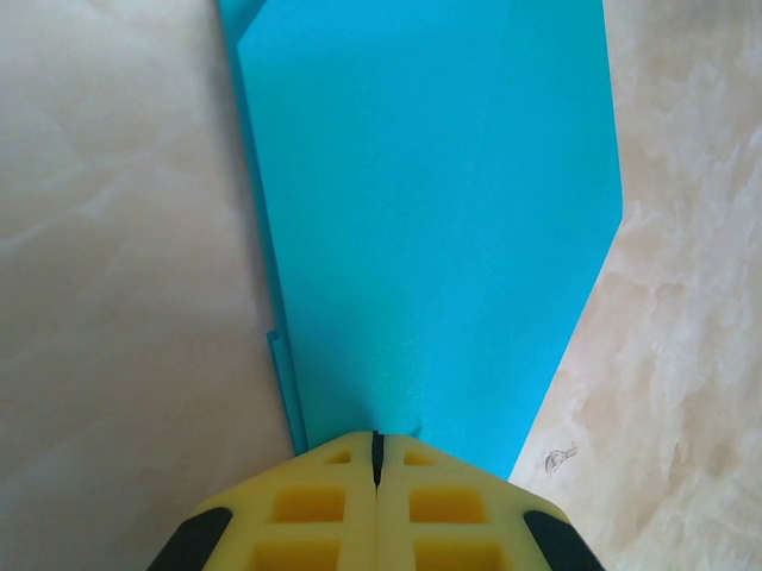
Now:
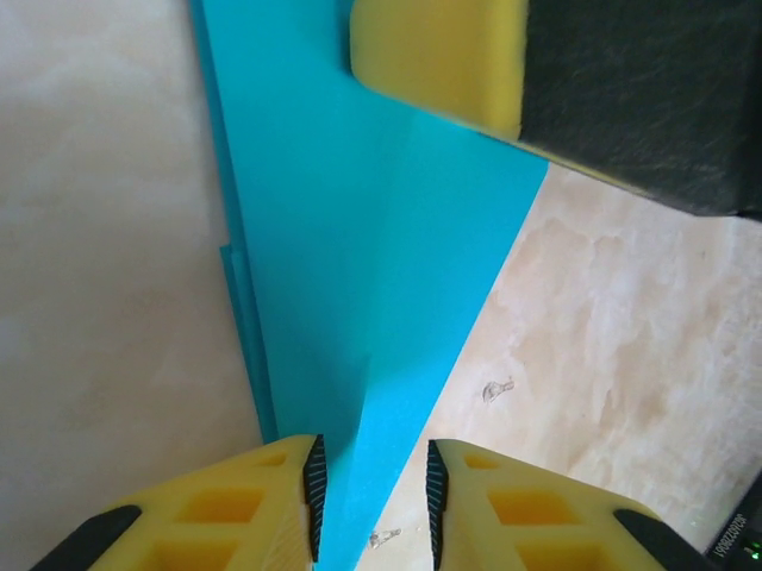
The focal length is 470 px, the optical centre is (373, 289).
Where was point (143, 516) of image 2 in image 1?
on the gripper
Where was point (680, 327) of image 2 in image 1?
[750, 368]
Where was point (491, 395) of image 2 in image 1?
[553, 464]
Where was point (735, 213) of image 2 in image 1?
moved
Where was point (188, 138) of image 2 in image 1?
[239, 240]
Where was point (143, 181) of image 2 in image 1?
[194, 289]
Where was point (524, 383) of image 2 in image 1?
[587, 447]
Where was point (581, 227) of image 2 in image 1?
[641, 277]
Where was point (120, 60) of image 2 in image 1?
[170, 169]
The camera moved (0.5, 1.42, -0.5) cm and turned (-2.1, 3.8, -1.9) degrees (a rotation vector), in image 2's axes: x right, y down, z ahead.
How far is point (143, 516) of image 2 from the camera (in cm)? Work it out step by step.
In image 1: it moves with the camera, so can't triangulate
Depth by eye: about 6.2 cm
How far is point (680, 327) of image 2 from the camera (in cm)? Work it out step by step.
In image 1: (750, 368)
Lens distortion: small
Without the rotation = (750, 368) rotated by (2.1, -3.8, 1.9) degrees = (697, 358)
Parallax in y = 358 - 327 = 31 px
Pixels from centre = 358 - 289 = 69 px
Depth = (focal length * move down - pixels from centre * move ahead) / parallax = (470 * 1.42 - 69 * (-0.5)) / 31 = (667.4 - (-34.5)) / 31 = 701.9 / 31 = 22.6 cm
